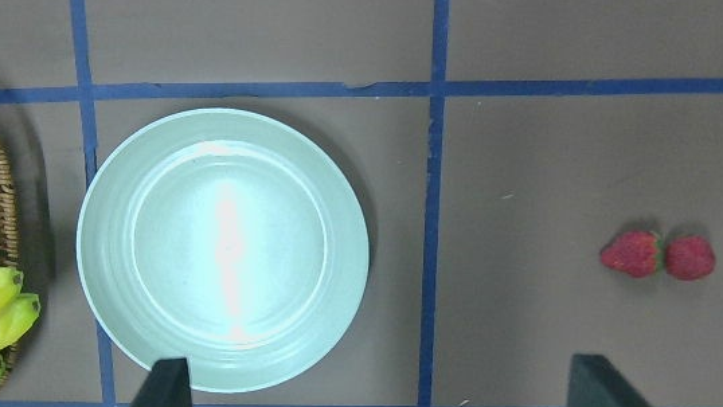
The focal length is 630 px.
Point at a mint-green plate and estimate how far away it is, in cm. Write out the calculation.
Position in the image: (222, 233)
Edges: (86, 194), (357, 304)
Apparent size = √((357 - 86)² + (304 - 194)²) = 292 px
Physical size ≈ 19.7 cm
Depth = focal length × physical size / apparent size = 630 × 19.7 / 292 = 42.5 cm
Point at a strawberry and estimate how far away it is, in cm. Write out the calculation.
Position in the image: (634, 253)
Edges: (631, 231), (631, 276)
Apparent size = 276 - 231 = 45 px
Physical size ≈ 3.0 cm
Depth = focal length × physical size / apparent size = 630 × 3.0 / 45 = 42.0 cm
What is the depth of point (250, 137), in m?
0.42
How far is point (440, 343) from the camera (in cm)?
46.1
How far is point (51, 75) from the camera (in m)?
0.43
